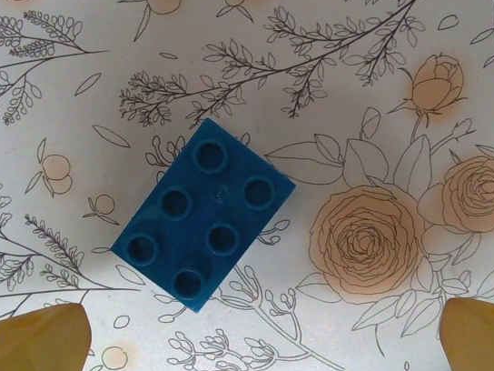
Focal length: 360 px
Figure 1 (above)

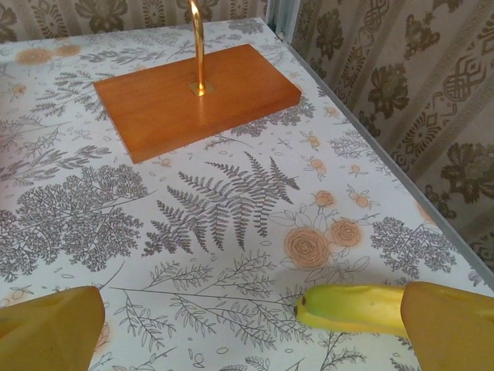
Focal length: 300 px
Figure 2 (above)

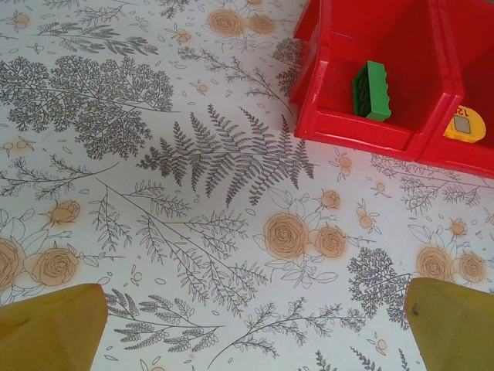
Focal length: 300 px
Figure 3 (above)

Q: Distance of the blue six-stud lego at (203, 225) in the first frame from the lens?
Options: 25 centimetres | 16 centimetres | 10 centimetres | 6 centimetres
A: 10 centimetres
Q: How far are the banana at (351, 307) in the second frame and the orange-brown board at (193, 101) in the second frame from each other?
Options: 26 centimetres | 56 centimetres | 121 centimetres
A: 26 centimetres
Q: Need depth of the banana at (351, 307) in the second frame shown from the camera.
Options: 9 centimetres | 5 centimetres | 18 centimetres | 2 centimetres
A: 18 centimetres
